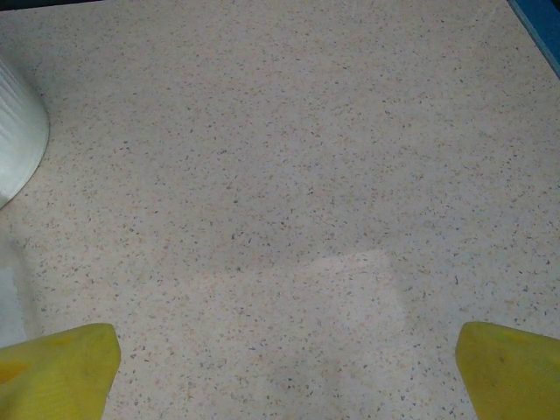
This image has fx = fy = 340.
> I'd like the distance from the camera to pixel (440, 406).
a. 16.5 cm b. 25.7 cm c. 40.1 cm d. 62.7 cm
b
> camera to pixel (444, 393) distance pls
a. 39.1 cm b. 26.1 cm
b
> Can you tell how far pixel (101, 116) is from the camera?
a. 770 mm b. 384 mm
b
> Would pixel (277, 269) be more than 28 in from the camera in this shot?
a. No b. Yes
a
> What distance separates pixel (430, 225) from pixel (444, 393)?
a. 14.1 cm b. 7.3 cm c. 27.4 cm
a
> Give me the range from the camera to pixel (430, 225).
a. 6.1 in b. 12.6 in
b
